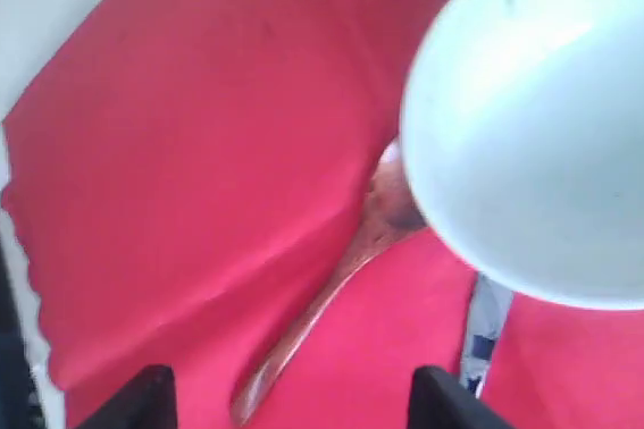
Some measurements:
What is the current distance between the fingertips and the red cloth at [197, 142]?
236 mm away.
